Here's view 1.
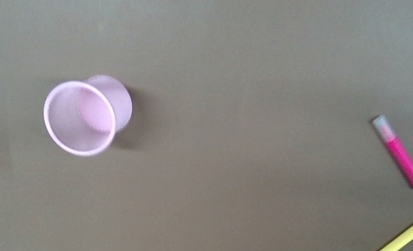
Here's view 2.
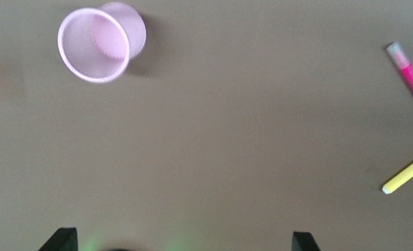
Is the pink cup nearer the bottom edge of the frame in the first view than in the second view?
yes

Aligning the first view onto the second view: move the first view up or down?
up

